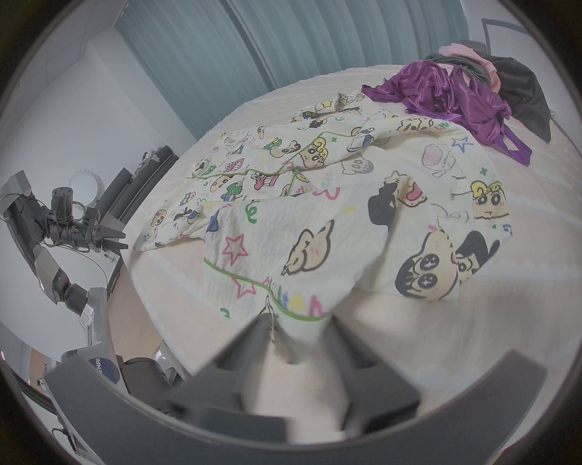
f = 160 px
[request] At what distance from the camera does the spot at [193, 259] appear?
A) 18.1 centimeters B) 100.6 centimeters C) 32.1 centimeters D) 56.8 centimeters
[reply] A
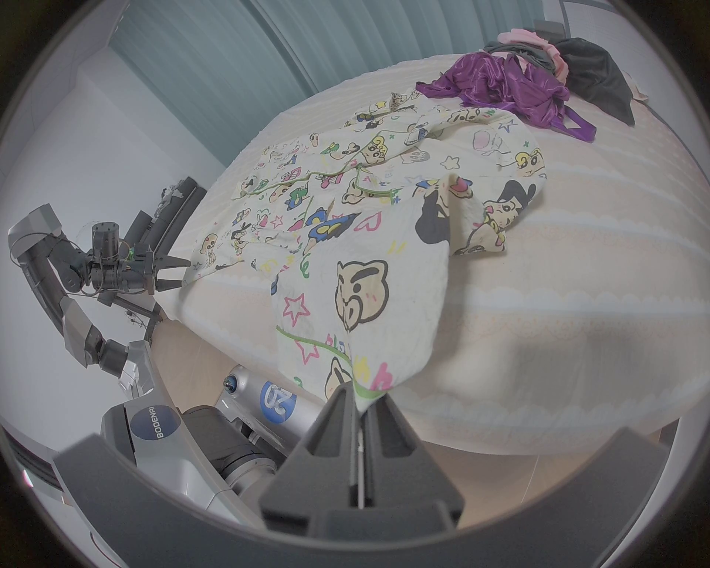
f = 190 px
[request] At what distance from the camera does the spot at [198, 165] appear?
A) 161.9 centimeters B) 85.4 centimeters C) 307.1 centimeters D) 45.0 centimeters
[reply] A
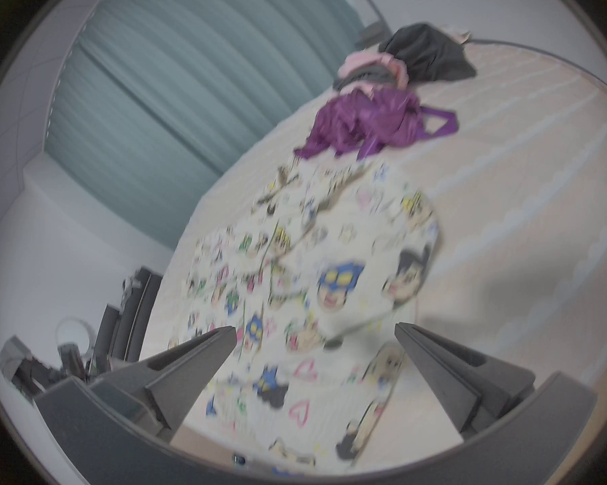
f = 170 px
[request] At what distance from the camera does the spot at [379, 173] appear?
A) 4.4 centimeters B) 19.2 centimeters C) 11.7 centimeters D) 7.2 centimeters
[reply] B
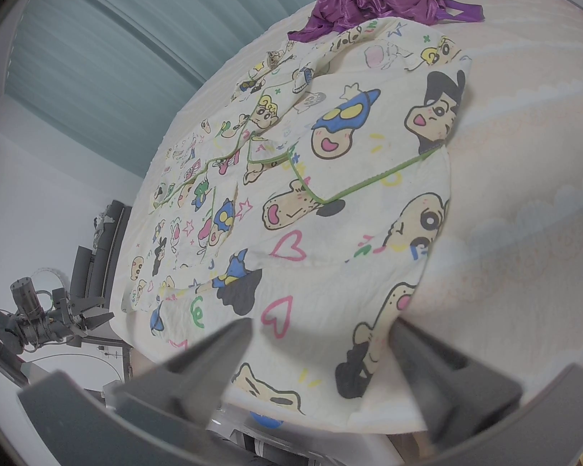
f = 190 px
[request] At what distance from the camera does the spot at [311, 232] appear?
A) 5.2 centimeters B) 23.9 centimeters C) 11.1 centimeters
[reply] C
